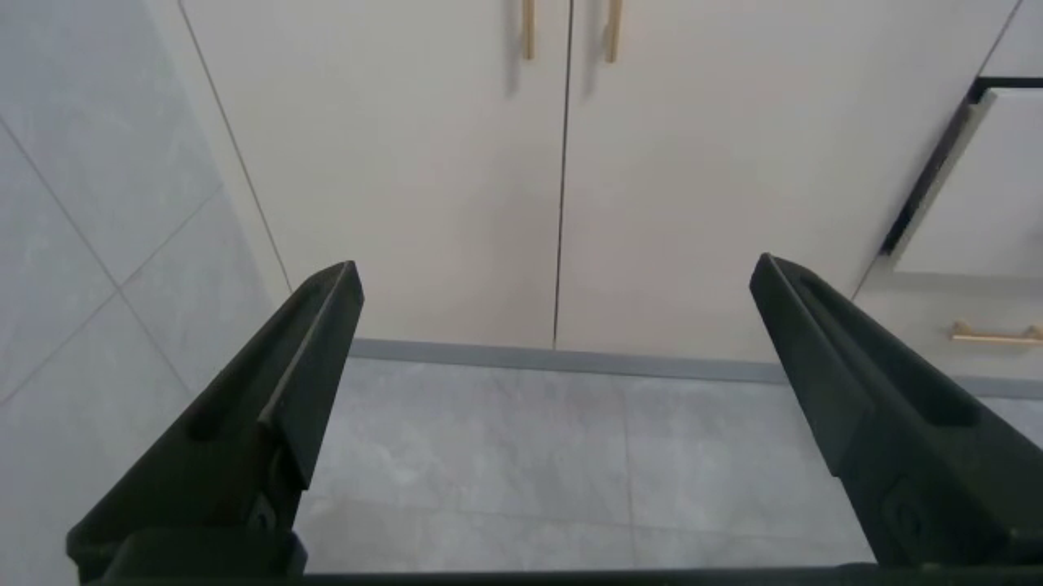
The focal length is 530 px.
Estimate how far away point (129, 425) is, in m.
0.550
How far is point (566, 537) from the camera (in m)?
0.758
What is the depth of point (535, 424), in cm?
89.6
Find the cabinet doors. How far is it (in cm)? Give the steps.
Position in the image: (408, 147)
Edge pixels: (250, 174), (559, 174)
Span in the image = 559 - 250 = 309 px
Actual span ≈ 39.9 cm
Distance from the camera = focal length · actual span / span in the image = 530 · 39.9 / 309 = 68.4 cm
